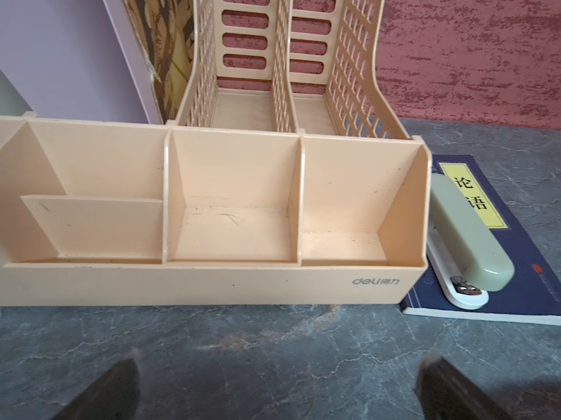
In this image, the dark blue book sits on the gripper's right.
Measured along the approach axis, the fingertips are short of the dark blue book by 104 mm.
